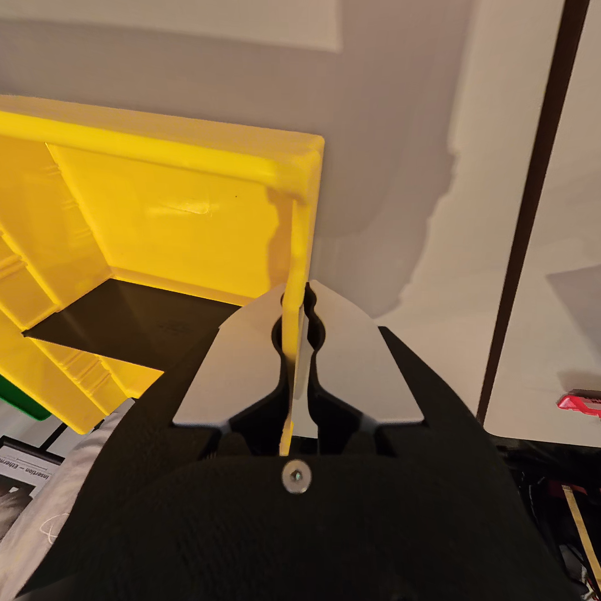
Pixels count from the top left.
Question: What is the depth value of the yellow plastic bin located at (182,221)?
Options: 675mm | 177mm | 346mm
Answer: 177mm

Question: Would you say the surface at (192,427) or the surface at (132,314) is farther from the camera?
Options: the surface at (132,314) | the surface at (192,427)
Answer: the surface at (132,314)

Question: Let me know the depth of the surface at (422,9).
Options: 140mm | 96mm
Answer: 96mm

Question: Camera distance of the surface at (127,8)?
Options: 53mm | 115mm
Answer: 115mm

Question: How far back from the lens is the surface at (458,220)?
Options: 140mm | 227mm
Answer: 140mm

